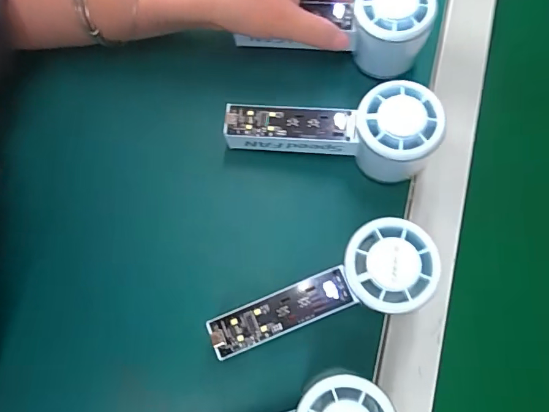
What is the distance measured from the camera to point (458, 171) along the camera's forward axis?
0.359 metres

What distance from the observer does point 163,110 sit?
0.368 m

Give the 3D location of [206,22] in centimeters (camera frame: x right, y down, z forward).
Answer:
(-4.9, -13.3, 31.8)

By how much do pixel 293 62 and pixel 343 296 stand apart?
203mm

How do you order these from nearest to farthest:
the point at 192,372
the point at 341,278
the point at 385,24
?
the point at 341,278, the point at 385,24, the point at 192,372

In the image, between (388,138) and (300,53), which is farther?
(300,53)

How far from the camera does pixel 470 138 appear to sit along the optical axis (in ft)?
1.182

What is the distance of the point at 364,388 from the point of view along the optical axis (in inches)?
9.79

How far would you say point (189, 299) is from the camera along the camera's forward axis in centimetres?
36.7

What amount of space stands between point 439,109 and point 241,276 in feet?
0.662

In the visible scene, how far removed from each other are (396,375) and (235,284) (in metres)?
0.144

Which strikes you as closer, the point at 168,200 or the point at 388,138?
the point at 388,138

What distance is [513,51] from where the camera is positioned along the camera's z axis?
731mm

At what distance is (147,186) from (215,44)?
5.26 inches

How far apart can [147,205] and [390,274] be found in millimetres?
207

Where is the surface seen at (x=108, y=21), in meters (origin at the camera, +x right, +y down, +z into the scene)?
(-0.128, -0.142, 0.337)

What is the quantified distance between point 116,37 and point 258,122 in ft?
0.455

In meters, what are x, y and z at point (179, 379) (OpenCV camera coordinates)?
(-0.076, 0.138, 0.349)

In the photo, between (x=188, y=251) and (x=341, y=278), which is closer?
(x=341, y=278)

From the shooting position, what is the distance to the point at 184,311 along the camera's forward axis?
0.366 meters

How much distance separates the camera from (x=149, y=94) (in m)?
0.367

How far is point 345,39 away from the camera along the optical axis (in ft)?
1.087

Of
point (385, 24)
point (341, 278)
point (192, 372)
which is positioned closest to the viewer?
point (341, 278)
